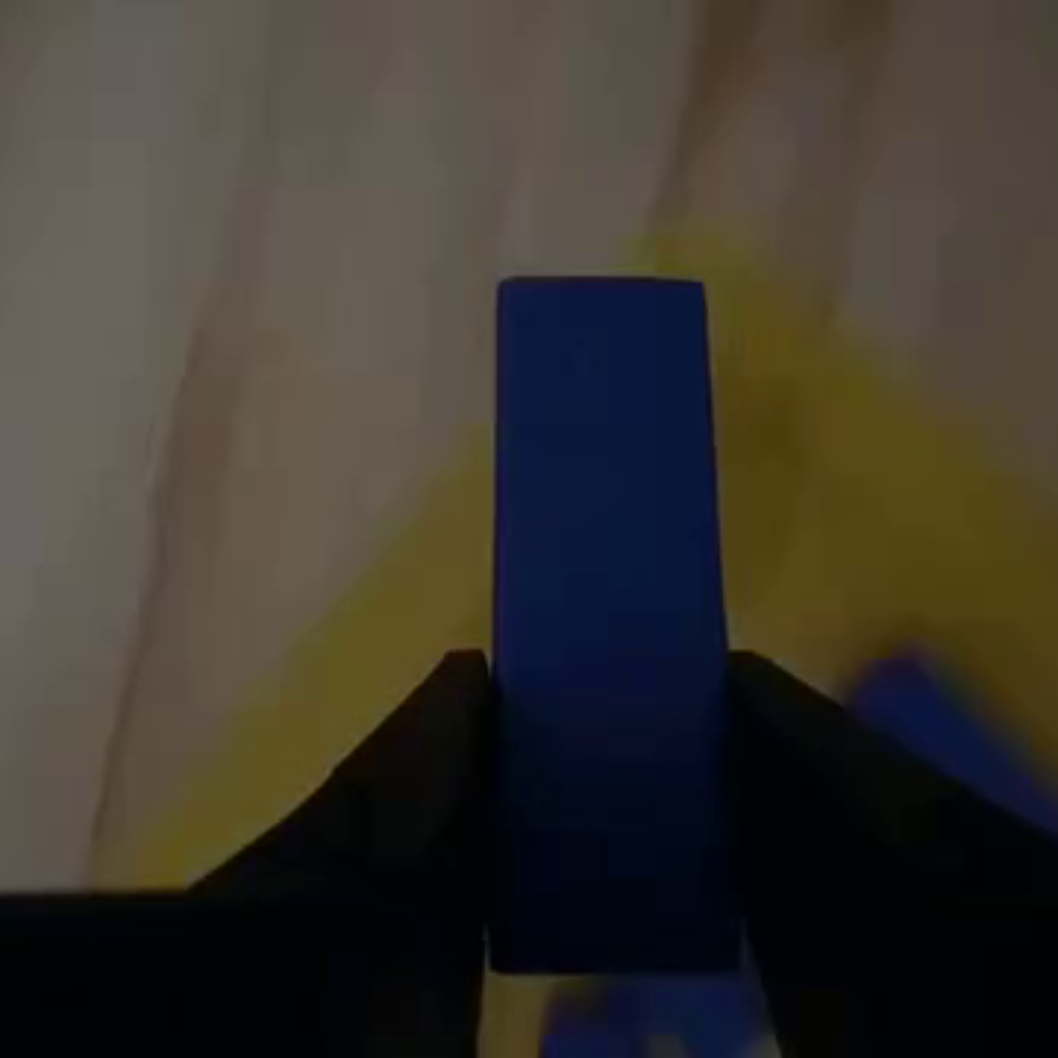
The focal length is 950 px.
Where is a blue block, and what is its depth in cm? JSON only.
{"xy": [601, 504], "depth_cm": 10.3}
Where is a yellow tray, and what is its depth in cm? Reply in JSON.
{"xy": [956, 589], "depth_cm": 23.2}
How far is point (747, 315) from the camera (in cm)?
25.4
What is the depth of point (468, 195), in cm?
28.1
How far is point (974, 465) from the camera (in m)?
0.234
